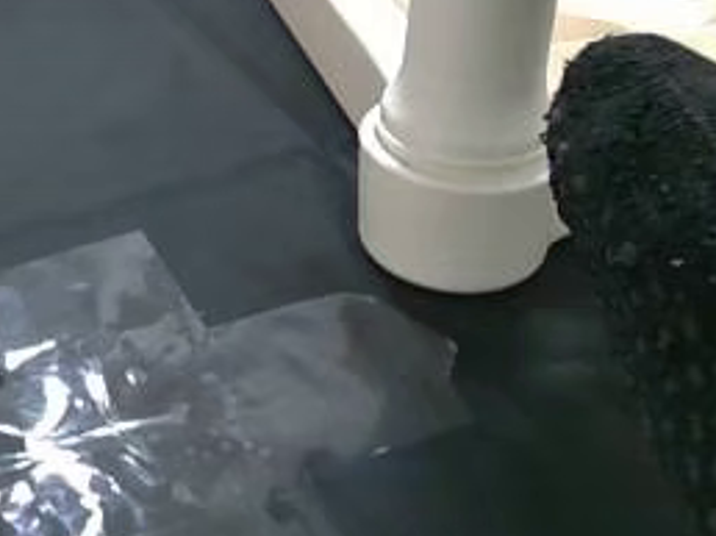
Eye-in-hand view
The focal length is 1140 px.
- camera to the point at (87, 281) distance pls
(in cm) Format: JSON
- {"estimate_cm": 31.4}
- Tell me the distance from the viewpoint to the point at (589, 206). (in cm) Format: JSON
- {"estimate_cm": 9.9}
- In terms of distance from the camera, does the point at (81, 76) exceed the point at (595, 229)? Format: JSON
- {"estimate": true}
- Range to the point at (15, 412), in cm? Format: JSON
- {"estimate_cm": 27.3}
